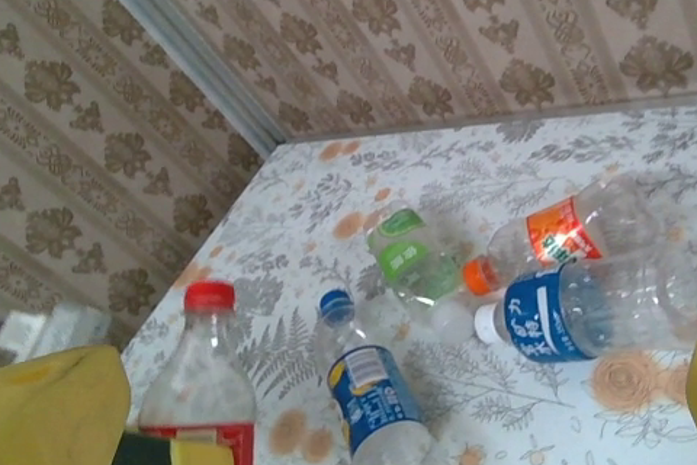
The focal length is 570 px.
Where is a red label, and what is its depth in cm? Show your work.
Position in the image: (559, 239)
Edge pixels: (534, 250), (583, 228)
Size in pixels = sqrt((583 - 534)^2 + (250 - 228)^2) = 54 px
Physical size ≈ 4.0 cm
Distance from the camera = focal length * physical size / size in pixels = 570 * 4.0 / 54 = 42.2 cm
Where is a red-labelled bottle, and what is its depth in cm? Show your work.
Position in the image: (201, 398)
Edge pixels: (147, 390), (253, 390)
Size in pixels = 253 - 147 = 106 px
Physical size ≈ 5.7 cm
Distance from the camera = focal length * physical size / size in pixels = 570 * 5.7 / 106 = 30.7 cm
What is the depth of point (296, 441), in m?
0.48
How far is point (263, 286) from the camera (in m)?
0.67
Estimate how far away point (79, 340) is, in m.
0.30
